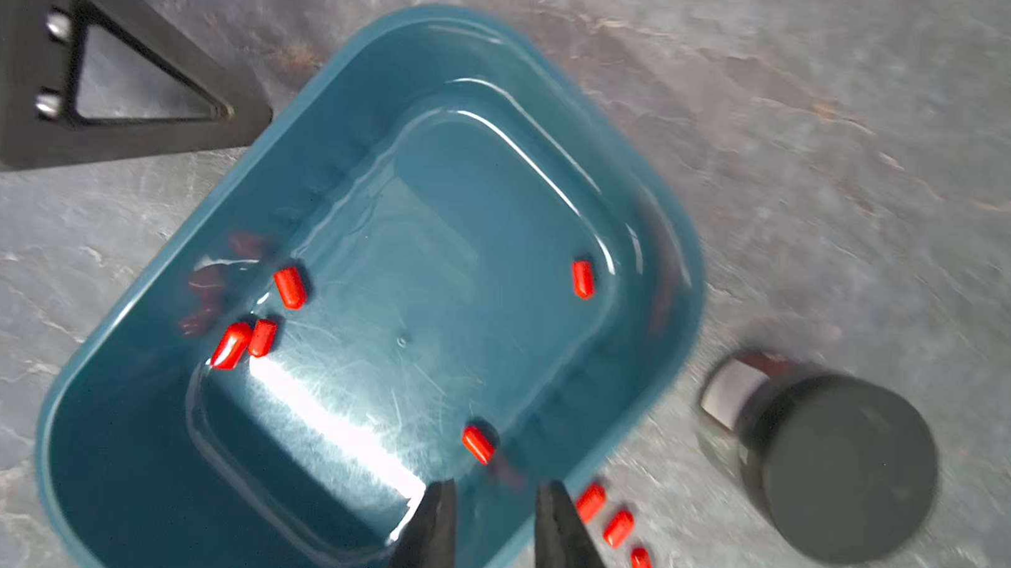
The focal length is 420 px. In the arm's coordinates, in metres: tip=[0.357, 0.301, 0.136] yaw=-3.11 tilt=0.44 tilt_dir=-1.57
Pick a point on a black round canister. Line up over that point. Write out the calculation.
Black round canister: at (843, 465)
Where the gripper would land: (489, 370)
Offset right in the picture ≈ 0.135 m
Offset up in the picture ≈ -0.019 m
Picture right, in the arm's axes = (cos(yaw), sin(yaw)) = (cos(-3.11), sin(-3.11)) = (-1.000, -0.032)
Picture up, in the arm's axes = (-sin(yaw), cos(yaw)) = (0.032, -1.000)
Move = offset right × picture right + offset up × picture up = 0.135 × (-1.000, -0.032) + (-0.019) × (0.032, -1.000) = (-0.136, 0.015) m
New position = tip + move = (0.357, 0.301) + (-0.136, 0.015) = (0.221, 0.316) m
Length of the move = √((-0.136)² + 0.015²) = 0.137 m
Lined up before the move (within 0.02 m)? 0.137 ≥ 0.02, so no
